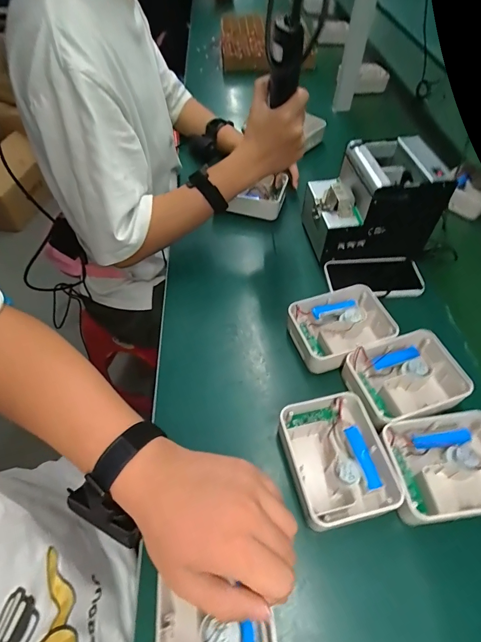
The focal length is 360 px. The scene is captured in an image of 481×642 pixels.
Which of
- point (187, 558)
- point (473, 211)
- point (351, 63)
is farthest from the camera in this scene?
point (351, 63)

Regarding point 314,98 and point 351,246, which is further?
point 314,98

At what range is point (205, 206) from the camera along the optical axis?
1.775ft

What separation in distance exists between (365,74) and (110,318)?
0.981 m

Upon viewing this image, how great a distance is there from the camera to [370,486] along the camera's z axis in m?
0.376

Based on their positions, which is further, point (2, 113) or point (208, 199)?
point (2, 113)

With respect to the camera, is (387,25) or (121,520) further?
(387,25)

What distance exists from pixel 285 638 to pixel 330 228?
19.47 inches

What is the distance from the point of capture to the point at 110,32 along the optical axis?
46.3cm

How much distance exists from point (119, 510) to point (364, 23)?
102.8 centimetres

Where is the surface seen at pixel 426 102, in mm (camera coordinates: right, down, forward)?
(536, -631, 1038)

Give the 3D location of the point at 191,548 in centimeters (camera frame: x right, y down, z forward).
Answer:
(-3.6, 16.5, 26.1)

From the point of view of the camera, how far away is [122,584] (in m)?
0.386

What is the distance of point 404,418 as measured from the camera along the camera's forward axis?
409 millimetres

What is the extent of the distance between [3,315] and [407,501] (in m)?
0.436

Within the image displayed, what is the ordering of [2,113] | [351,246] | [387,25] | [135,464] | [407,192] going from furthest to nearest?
1. [2,113]
2. [387,25]
3. [351,246]
4. [407,192]
5. [135,464]

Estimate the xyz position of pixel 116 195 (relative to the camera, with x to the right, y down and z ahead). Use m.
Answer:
(-0.161, -0.163, 0.468)

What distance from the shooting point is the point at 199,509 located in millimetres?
267

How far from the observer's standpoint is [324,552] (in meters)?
0.368

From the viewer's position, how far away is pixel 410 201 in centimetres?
51.8

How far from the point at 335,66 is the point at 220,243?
0.804 m

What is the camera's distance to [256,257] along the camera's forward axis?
2.092 feet

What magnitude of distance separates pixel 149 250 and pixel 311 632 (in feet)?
1.647
